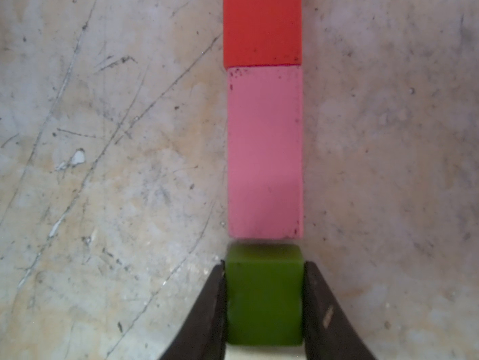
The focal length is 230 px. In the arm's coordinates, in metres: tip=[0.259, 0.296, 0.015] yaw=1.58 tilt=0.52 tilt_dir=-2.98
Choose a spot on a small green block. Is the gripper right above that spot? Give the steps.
Small green block: pixel (264, 300)
Spot straight below the gripper: (262, 284)
Gap right in the picture ≈ 0.001 m
Gap up in the picture ≈ -0.002 m
Picture right, in the arm's axes = (cos(yaw), sin(yaw)) = (cos(1.58), sin(1.58)) = (-0.009, 1.000)
Picture up, in the arm's axes = (-sin(yaw), cos(yaw)) = (-1.000, -0.009)
Move = gap right × picture right + gap up × picture up = 0.001 × (-0.009, 1.000) + (-0.002) × (-1.000, -0.009) = (0.002, 0.001) m
Goal = tip + move = (0.259, 0.296) + (0.002, 0.001) = (0.261, 0.297) m
Length of the move = √(0.002² + 0.001²) = 0.002 m
Lined up (within 0.02 m)? 0.002 < 0.02, so yes
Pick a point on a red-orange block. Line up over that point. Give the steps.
Red-orange block: pixel (262, 9)
Spot straight below the gripper: (262, 284)
Gap right in the picture ≈ 0.000 m
Gap up in the picture ≈ 0.100 m
Picture right, in the arm's axes = (cos(yaw), sin(yaw)) = (cos(1.58), sin(1.58)) = (-0.009, 1.000)
Picture up, in the arm's axes = (-sin(yaw), cos(yaw)) = (-1.000, -0.009)
Move = gap right × picture right + gap up × picture up = 0.000 × (-0.009, 1.000) + 0.100 × (-1.000, -0.009) = (-0.100, -0.001) m
Goal = tip + move = (0.259, 0.296) + (-0.100, -0.001) = (0.159, 0.295) m
Length of the move = √((-0.100)² + (-0.001)²) = 0.100 m
Already lined up (within 0.02 m)? 0.100 ≥ 0.02, so no
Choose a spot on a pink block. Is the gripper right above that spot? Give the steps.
Pink block: pixel (266, 151)
Spot straight below the gripper: (262, 284)
Gap right in the picture ≈ 0.001 m
Gap up in the picture ≈ 0.051 m
Picture right, in the arm's axes = (cos(yaw), sin(yaw)) = (cos(1.58), sin(1.58)) = (-0.009, 1.000)
Picture up, in the arm's axes = (-sin(yaw), cos(yaw)) = (-1.000, -0.009)
Move = gap right × picture right + gap up × picture up = 0.001 × (-0.009, 1.000) + 0.051 × (-1.000, -0.009) = (-0.051, 0.001) m
Goal = tip + move = (0.259, 0.296) + (-0.051, 0.001) = (0.208, 0.297) m
Length of the move = √((-0.051)² + 0.001²) = 0.051 m
Lined up (within 0.02 m)? 0.051 ≥ 0.02, so no
